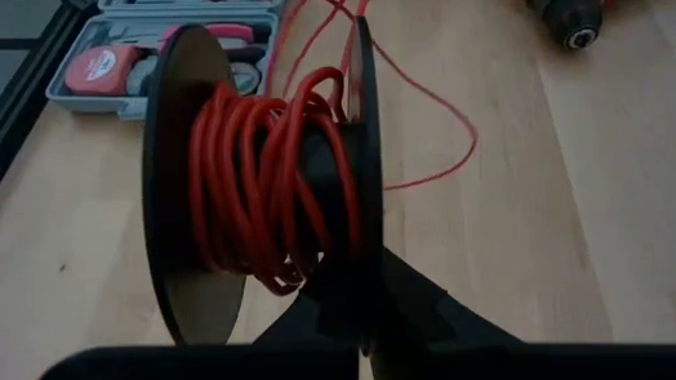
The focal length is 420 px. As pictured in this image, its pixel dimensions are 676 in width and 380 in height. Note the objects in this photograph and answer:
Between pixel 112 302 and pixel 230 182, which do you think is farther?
pixel 112 302

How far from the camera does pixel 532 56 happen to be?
16.10 inches

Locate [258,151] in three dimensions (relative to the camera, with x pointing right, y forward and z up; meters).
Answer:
(-0.019, 0.101, 0.009)

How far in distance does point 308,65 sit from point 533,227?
9.87 inches

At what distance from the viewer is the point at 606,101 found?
0.375m

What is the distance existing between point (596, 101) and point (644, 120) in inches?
1.58

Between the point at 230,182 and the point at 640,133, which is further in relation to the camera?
the point at 640,133

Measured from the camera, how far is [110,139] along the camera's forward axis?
37.0cm

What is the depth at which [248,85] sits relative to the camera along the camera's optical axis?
0.373 metres

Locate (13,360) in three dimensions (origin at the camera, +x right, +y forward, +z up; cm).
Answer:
(-21.5, 26.9, -11.3)

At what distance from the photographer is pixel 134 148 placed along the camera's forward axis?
14.34 inches

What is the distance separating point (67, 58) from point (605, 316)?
496 millimetres

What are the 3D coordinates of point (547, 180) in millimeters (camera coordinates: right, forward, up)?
(165, 333, 7)

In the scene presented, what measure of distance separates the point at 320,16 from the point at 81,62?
0.798ft

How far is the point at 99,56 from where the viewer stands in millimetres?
389

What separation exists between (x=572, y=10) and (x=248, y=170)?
405 millimetres

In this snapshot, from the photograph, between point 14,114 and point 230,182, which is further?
point 14,114

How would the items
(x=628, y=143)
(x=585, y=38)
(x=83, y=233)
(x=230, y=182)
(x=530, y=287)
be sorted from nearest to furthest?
1. (x=230, y=182)
2. (x=530, y=287)
3. (x=83, y=233)
4. (x=628, y=143)
5. (x=585, y=38)

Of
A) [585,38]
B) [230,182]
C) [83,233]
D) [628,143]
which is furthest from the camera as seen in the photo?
[585,38]

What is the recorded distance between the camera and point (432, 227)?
0.314 metres

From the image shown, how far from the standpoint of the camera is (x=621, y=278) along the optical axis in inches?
11.36

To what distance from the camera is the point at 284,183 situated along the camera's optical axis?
93mm

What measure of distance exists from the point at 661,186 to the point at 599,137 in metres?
0.058
